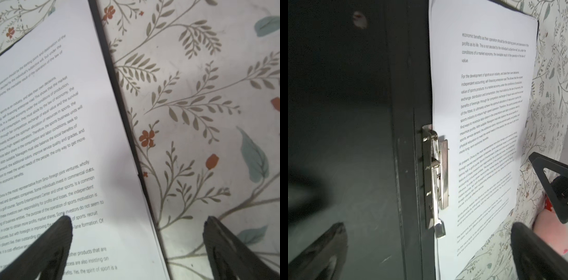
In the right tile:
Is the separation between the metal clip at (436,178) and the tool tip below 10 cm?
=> Yes.
